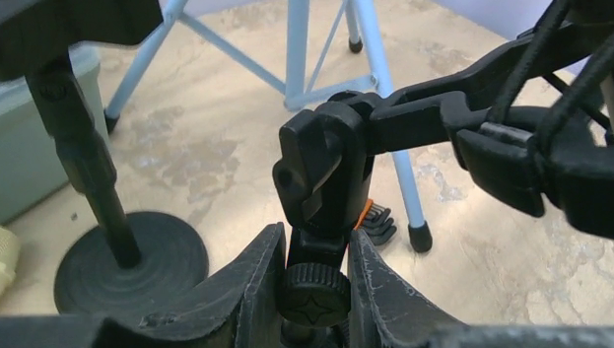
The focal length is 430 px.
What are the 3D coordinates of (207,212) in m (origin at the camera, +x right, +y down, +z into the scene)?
(-0.089, 0.035, 0.394)

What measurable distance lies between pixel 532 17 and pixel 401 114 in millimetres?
694

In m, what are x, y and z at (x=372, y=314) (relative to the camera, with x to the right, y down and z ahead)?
(0.012, 0.025, 0.076)

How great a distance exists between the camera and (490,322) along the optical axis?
332 millimetres

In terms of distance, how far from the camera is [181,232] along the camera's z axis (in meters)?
0.360

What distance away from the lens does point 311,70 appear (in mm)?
563

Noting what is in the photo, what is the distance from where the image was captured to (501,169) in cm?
9.7

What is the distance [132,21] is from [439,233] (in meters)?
0.305

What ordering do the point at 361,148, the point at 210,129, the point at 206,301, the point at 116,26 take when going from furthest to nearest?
1. the point at 210,129
2. the point at 116,26
3. the point at 361,148
4. the point at 206,301

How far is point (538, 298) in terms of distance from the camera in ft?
1.142

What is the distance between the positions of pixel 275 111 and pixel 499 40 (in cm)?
40.7

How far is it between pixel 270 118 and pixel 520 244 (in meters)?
0.293

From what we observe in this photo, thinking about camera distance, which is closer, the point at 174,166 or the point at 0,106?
the point at 0,106

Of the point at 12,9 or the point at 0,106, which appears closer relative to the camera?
the point at 12,9

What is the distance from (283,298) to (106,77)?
495 mm

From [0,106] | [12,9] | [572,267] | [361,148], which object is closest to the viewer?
[361,148]

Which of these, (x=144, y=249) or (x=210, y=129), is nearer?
(x=144, y=249)

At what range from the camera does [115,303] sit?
0.313 metres

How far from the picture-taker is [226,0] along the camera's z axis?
2.164 feet

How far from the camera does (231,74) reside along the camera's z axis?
543mm

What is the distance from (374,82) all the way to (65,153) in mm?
209

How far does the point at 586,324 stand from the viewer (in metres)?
0.331

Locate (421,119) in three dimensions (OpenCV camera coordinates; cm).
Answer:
(3.2, -1.5, 11.7)
